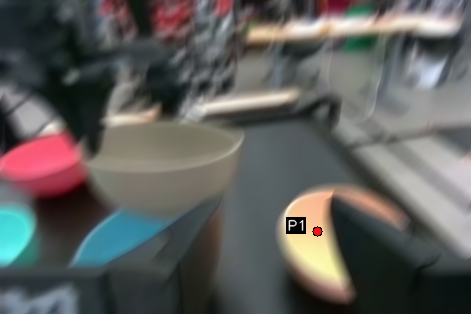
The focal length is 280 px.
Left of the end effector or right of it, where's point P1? right
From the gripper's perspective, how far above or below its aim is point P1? 183 millimeters down
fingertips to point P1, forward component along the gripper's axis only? 248 millimeters
